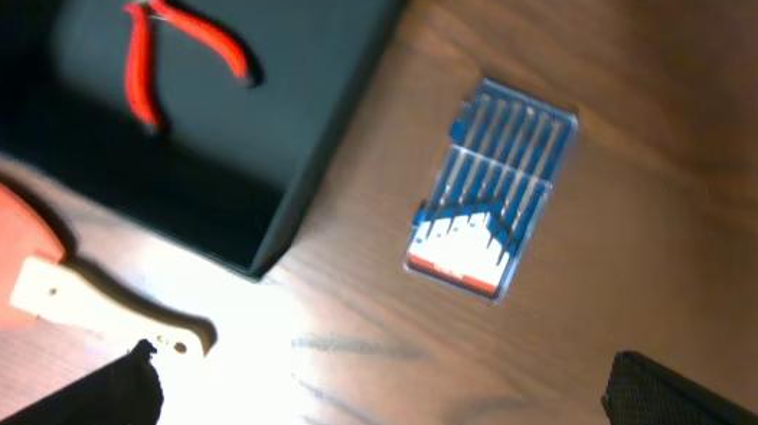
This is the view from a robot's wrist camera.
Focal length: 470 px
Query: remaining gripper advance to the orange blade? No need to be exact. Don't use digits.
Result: twenty centimetres
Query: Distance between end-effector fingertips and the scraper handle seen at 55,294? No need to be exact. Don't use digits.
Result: thirty-one centimetres
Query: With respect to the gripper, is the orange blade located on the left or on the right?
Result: left
